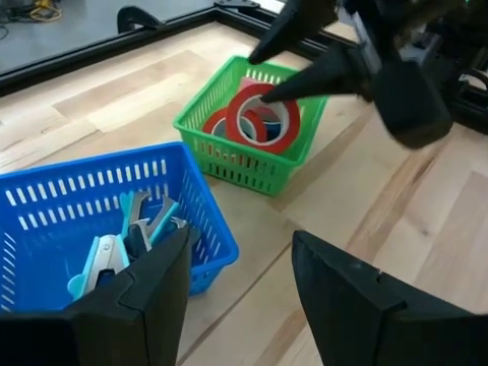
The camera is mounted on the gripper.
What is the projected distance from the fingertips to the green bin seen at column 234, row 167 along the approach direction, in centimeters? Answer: 18.4 cm
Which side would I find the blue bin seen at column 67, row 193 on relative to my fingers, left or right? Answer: Left
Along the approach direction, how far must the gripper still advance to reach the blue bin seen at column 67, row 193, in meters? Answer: 0.135 m
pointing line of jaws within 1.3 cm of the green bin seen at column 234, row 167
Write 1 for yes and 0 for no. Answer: 0
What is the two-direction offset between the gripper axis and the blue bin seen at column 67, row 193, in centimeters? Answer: Left: 12.0 cm / down: 3.5 cm
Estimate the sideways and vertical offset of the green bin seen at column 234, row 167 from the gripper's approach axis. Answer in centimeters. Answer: Right: 0.9 cm / down: 2.9 cm
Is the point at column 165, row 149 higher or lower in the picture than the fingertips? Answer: Higher
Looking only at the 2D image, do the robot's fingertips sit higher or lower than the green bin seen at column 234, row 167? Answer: Lower
